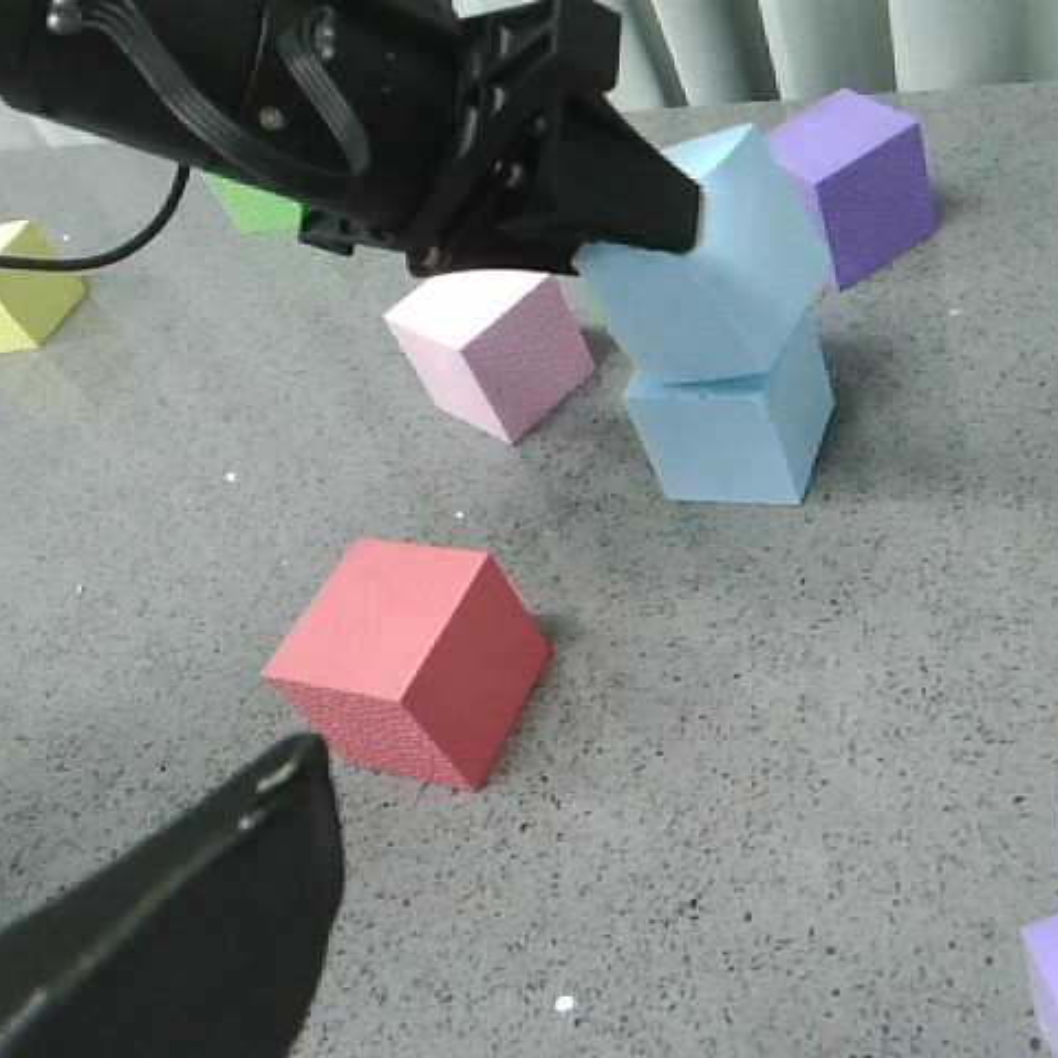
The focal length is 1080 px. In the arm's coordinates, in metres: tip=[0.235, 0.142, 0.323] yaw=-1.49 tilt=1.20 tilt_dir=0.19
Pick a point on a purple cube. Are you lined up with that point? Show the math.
Purple cube: at (854, 159)
Going straight down, the gripper lands: below the image
Offset right in the image ≈ 0.033 m
Offset up in the image ≈ 0.396 m
Image right, in the arm's axes = (cos(yaw), sin(yaw)) = (cos(-1.49), sin(-1.49)) = (0.081, -0.997)
Image up, in the arm's axes = (-sin(yaw), cos(yaw)) = (0.997, 0.081)
Move = offset right * image right + offset up * image up = 0.033 * (0.081, -0.997) + 0.396 * (0.997, 0.081) = (0.397, -0.001) m
New position = tip + move = (0.235, 0.142) + (0.397, -0.001) = (0.632, 0.141) m
Distance to move = sqrt(0.397^2 + (-0.001)^2) = 0.397 m
Lined up (within 0.02 m)? 0.397 >= 0.02, so no
